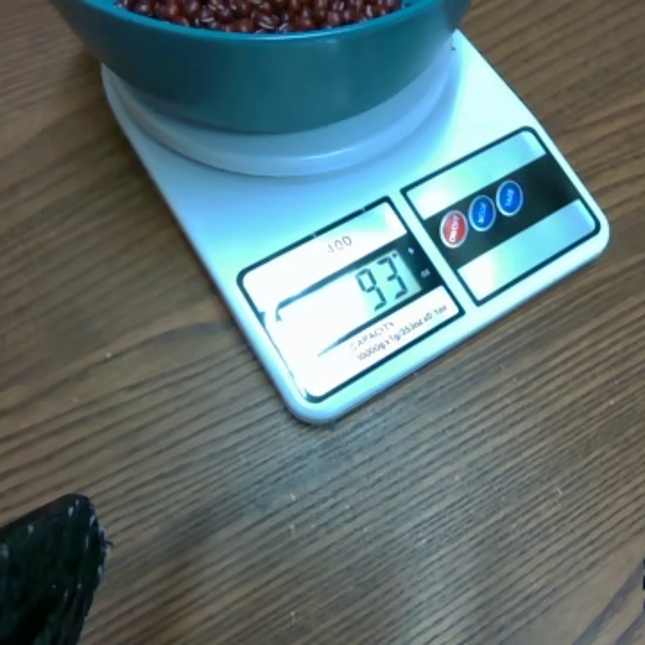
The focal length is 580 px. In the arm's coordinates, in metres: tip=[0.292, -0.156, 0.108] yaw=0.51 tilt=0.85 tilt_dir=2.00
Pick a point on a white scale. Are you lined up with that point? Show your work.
White scale: at (382, 224)
Going straight down, the gripper lands at: (353, 549)
Gap right in the image ≈ 0.007 m
Gap up in the image ≈ 0.117 m
Image right, in the arm's axes = (cos(yaw), sin(yaw)) = (cos(0.51), sin(0.51)) = (0.873, 0.488)
Image up, in the arm's axes = (-sin(yaw), cos(yaw)) = (-0.488, 0.873)
Move = gap right · image right + gap up · image up = 0.007 · (0.873, 0.488) + 0.117 · (-0.488, 0.873) = (-0.051, 0.106) m
Goal = tip + move = (0.292, -0.156) + (-0.051, 0.106) = (0.241, -0.050) m
Distance to move = √((-0.051)² + 0.106²) = 0.118 m
Lined up (within 0.02 m)? 0.118 ≥ 0.02, so no
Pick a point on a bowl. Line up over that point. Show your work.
Bowl: at (264, 83)
Going straight down, the gripper lands at: (353, 549)
Gap right in the image ≈ -0.032 m
Gap up in the image ≈ 0.121 m
Image right, in the arm's axes = (cos(yaw), sin(yaw)) = (cos(0.51), sin(0.51)) = (0.873, 0.488)
Image up, in the arm's axes = (-sin(yaw), cos(yaw)) = (-0.488, 0.873)
Move = gap right · image right + gap up · image up = -0.032 · (0.873, 0.488) + 0.121 · (-0.488, 0.873) = (-0.087, 0.090) m
Goal = tip + move = (0.292, -0.156) + (-0.087, 0.090) = (0.205, -0.066) m
Distance to move = √((-0.087)² + 0.090²) = 0.125 m
Lined up before the move (within 0.02 m)? 0.125 ≥ 0.02, so no
